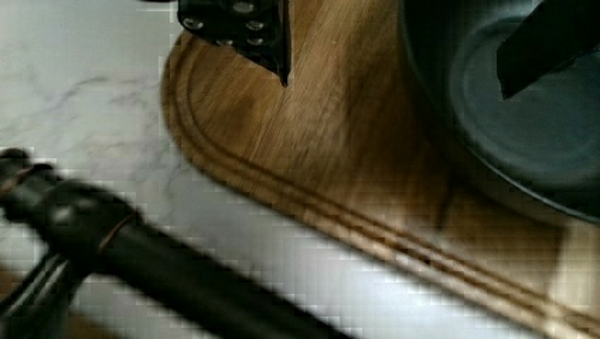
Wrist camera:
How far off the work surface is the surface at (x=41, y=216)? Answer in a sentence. The surface at (x=41, y=216) is 8.6 cm above the work surface.
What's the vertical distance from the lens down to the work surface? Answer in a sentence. The camera is 22.7 cm above the work surface.
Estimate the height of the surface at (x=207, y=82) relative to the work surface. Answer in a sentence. The surface at (x=207, y=82) is 1.5 cm above the work surface.
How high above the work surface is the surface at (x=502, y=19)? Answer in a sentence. Measured up from the work surface, the surface at (x=502, y=19) is at 1.7 cm.
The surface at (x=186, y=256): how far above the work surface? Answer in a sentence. Relative to the work surface, the height of the surface at (x=186, y=256) is 8.2 cm.
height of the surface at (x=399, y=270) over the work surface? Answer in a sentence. The surface at (x=399, y=270) is 0.0 cm above the work surface.
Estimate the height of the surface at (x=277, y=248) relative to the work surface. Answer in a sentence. Relative to the work surface, the height of the surface at (x=277, y=248) is 0.0 cm.
